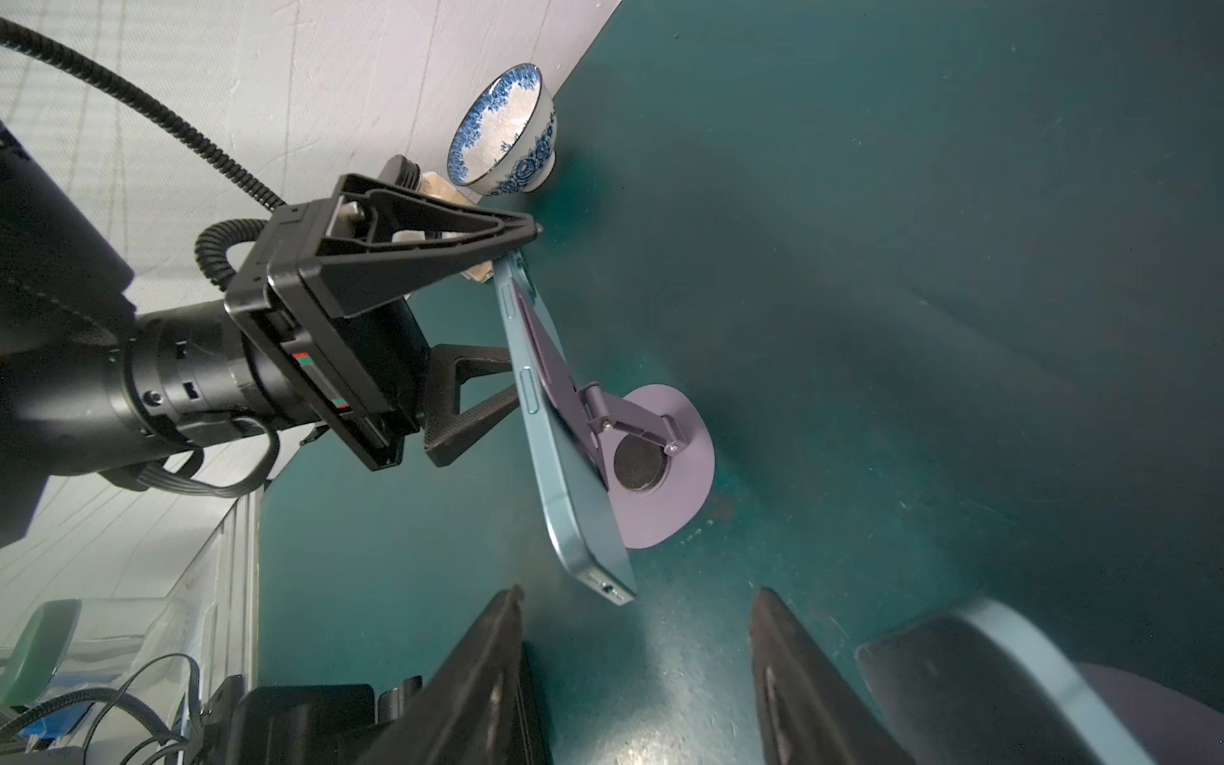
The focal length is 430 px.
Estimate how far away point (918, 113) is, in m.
0.234
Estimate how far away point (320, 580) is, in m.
0.390
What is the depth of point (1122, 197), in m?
0.174
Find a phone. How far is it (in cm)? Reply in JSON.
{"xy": [584, 532], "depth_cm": 10.7}
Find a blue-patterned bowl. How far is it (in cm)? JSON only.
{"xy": [495, 171], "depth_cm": 35.8}
